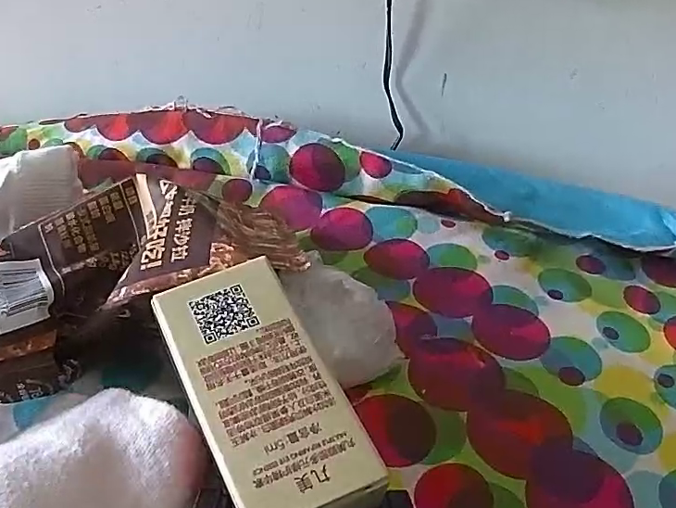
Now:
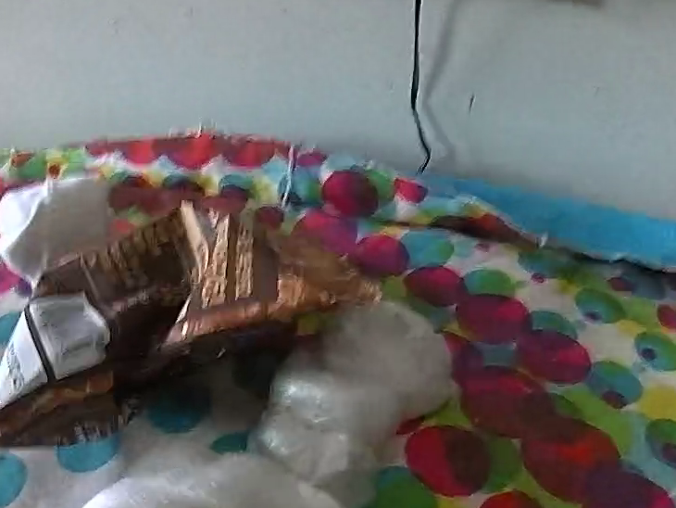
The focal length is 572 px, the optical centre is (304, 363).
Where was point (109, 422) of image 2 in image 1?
[51, 380]
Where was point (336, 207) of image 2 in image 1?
[302, 181]
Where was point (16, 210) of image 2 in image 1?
out of view
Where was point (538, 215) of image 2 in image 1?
[511, 194]
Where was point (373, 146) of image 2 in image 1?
[347, 124]
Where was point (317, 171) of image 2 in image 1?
[284, 146]
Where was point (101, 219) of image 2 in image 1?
[67, 189]
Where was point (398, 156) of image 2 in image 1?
[371, 133]
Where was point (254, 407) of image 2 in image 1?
hidden
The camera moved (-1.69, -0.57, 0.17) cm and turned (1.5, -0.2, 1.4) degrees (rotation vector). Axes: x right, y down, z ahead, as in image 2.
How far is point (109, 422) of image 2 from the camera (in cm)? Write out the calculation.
In image 1: (51, 380)
Lens distortion: too large to triangulate
Depth ≈ 15.3 cm
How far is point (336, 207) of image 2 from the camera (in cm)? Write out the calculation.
In image 1: (302, 181)
Lens distortion: small
Corrected for the turn = (302, 181) rotated by (-1.5, 0.2, -1.4) degrees = (300, 197)
Disparity in x = 300 - 336 = -36 px
Pixels from centre = 300 - 304 = -4 px
Depth = (focal length · move right - pixels from centre · move ahead) / disparity = (572 · (-1.69) - (-4) · 0.17) / (-36) = (-966.68 - (-0.68)) / (-36) = -966 / (-36) = 26.8 cm
